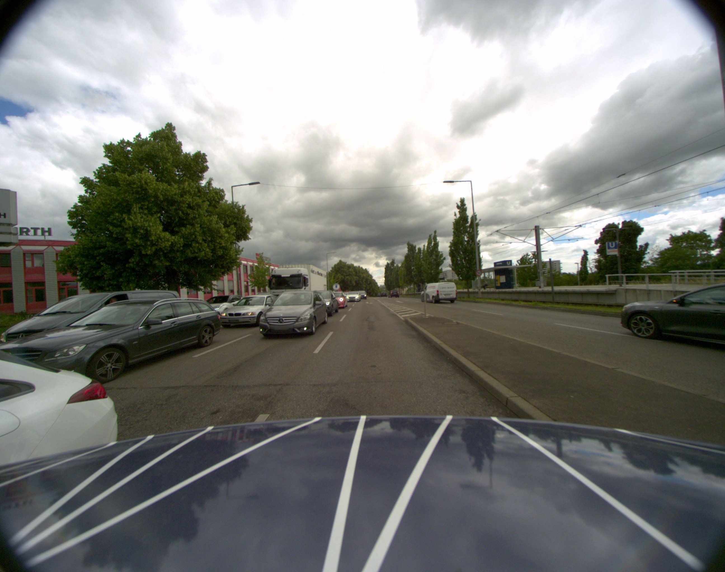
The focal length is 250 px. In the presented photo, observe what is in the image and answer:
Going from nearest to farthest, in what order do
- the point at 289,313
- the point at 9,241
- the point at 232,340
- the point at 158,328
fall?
1. the point at 158,328
2. the point at 289,313
3. the point at 232,340
4. the point at 9,241

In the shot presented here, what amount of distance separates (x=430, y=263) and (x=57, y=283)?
41690mm

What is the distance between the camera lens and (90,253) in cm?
1256

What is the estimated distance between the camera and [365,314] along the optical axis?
16.2 meters

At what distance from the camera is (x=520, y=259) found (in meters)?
46.9

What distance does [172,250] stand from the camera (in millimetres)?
13525

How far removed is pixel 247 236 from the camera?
18.5 meters

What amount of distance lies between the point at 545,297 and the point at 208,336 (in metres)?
26.0

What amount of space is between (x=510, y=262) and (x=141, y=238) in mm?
34147

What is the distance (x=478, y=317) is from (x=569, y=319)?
3508 mm

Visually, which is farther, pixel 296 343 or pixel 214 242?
pixel 214 242

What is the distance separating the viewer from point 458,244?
26580 mm

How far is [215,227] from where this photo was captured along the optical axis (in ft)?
48.7

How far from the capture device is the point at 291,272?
1823 centimetres

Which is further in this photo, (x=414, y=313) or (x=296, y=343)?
(x=414, y=313)

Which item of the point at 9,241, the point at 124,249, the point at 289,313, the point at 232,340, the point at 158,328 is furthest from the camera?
the point at 9,241

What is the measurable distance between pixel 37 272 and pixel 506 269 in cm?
4968

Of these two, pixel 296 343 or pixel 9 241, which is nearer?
pixel 296 343

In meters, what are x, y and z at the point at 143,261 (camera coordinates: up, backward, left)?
(1.38, -12.76, 11.02)

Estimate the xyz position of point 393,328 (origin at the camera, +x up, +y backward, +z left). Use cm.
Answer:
(-160, -1036, -119)

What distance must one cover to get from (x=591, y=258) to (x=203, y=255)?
61.8 meters

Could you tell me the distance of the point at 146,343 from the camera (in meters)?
5.37

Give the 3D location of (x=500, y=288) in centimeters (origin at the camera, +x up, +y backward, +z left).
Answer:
(1, -3271, -1754)
